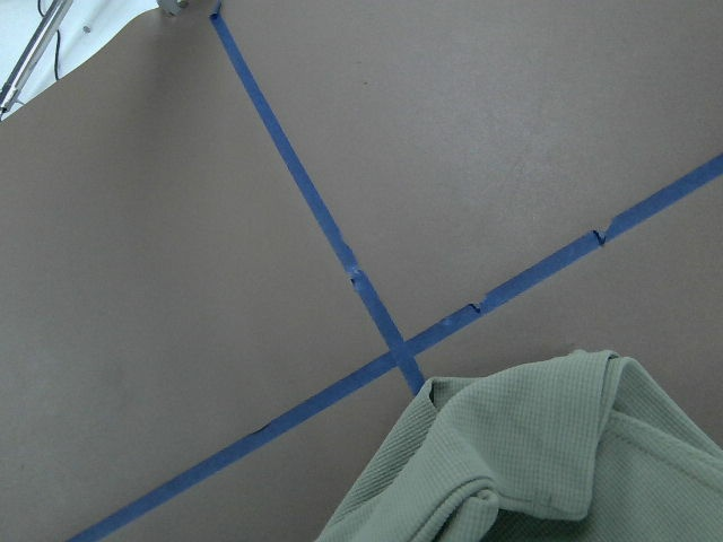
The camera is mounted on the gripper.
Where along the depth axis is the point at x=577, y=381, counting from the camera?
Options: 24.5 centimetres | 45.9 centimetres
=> 24.5 centimetres
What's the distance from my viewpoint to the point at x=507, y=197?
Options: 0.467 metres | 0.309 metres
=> 0.309 metres
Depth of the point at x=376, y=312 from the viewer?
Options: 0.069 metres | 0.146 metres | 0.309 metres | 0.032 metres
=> 0.309 metres
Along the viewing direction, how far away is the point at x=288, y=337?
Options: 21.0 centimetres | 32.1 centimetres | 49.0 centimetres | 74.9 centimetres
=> 32.1 centimetres
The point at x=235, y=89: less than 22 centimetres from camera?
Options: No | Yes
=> No
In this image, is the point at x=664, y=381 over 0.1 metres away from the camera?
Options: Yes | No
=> Yes
